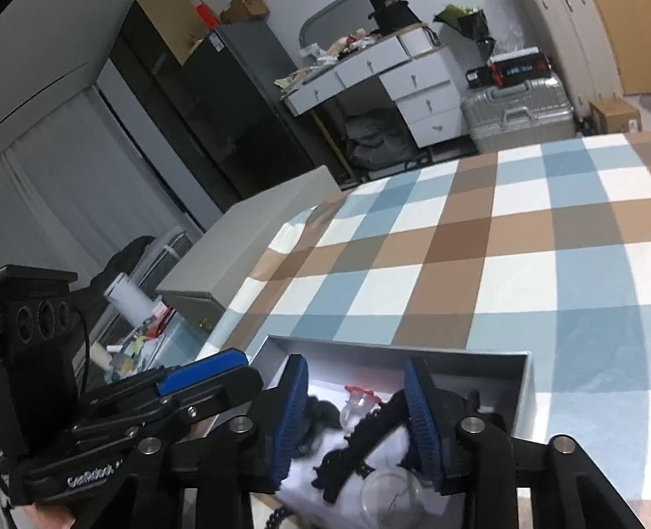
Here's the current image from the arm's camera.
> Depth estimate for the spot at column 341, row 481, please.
about 0.15 meters
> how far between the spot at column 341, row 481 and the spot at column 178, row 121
about 2.82 meters
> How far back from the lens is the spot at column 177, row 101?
about 2.10 meters
